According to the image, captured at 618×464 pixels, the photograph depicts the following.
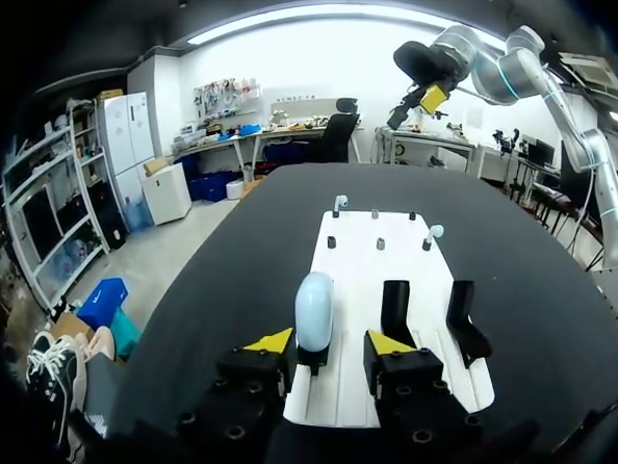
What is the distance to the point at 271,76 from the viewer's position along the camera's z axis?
250.4 centimetres

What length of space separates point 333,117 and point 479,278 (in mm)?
1942

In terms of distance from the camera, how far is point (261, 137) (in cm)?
250.3

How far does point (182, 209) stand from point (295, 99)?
80.12 inches

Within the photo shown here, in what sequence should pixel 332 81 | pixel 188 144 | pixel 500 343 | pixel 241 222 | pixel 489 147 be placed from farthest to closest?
1. pixel 188 144
2. pixel 332 81
3. pixel 489 147
4. pixel 241 222
5. pixel 500 343

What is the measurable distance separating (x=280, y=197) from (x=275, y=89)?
2.917 meters

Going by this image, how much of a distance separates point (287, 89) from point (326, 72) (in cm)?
57.6

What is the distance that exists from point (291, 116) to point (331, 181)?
2.696 metres

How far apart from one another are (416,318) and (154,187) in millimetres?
2729

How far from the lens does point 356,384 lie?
4.85 inches

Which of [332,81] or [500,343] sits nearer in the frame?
[500,343]

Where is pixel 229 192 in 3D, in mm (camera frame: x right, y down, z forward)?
(-992, -491, 2581)

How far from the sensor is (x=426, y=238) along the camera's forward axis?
246 millimetres

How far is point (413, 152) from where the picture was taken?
8.944 ft

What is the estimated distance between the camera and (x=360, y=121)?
98.43 inches

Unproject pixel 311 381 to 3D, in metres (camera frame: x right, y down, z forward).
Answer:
(-0.001, 0.105, 0.130)

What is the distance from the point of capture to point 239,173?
287.3 cm

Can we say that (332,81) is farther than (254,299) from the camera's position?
Yes

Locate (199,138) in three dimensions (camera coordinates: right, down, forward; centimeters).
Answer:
(-165.0, -139.0, 276.2)

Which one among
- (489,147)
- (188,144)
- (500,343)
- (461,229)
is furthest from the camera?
(188,144)

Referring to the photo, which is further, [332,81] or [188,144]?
[188,144]

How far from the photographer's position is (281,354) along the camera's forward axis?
8.1 centimetres

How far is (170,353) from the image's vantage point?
0.158m
